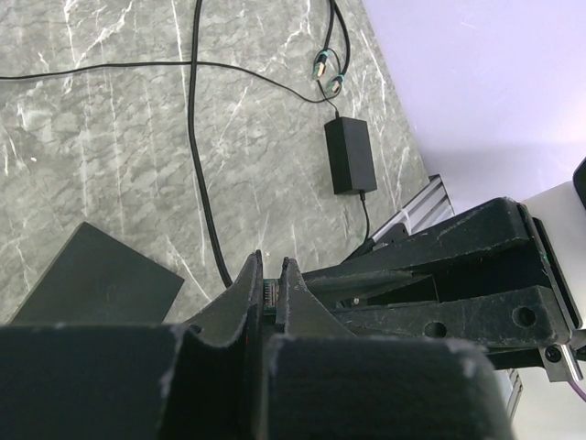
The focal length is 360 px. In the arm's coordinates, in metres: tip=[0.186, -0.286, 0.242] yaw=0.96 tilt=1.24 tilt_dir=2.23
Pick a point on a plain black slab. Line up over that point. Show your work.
Plain black slab: pixel (98, 281)
Where the gripper would land: (124, 285)
Offset right in the image ≈ -0.021 m
Offset up in the image ≈ 0.001 m
Image right, in the arm's axes = (cos(yaw), sin(yaw)) = (cos(0.96), sin(0.96)) = (0.574, 0.819)
Image up, in the arm's axes = (-sin(yaw), cos(yaw)) = (-0.819, 0.574)
Move = offset right · image right + offset up · image up = -0.021 · (0.574, 0.819) + 0.001 · (-0.819, 0.574) = (-0.013, -0.017) m
Goal = tip + move = (0.186, -0.286) + (-0.013, -0.017) = (0.173, -0.303) m
Length of the move = √((-0.013)² + (-0.017)²) = 0.021 m
Already lined up (within 0.02 m)? 0.021 ≥ 0.02, so no
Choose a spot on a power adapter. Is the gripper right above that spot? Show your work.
Power adapter: pixel (346, 133)
Where the gripper would land: (124, 285)
Offset right in the image ≈ 0.257 m
Offset up in the image ≈ 0.222 m
Image right, in the arm's axes = (cos(yaw), sin(yaw)) = (cos(0.96), sin(0.96)) = (0.574, 0.819)
Image up, in the arm's axes = (-sin(yaw), cos(yaw)) = (-0.819, 0.574)
Move = offset right · image right + offset up · image up = 0.257 · (0.574, 0.819) + 0.222 · (-0.819, 0.574) = (-0.034, 0.338) m
Goal = tip + move = (0.186, -0.286) + (-0.034, 0.338) = (0.152, 0.052) m
Length of the move = √((-0.034)² + 0.338²) = 0.340 m
Lined up (within 0.02 m)? 0.340 ≥ 0.02, so no
